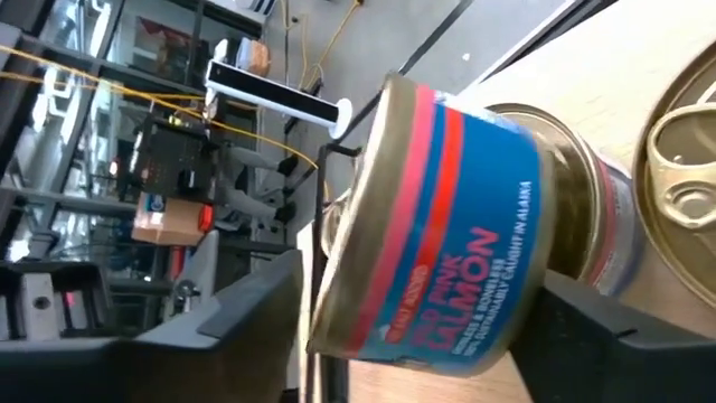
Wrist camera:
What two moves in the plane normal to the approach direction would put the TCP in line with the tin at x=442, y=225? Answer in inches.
0.2 inches to the right; 1.0 inches up
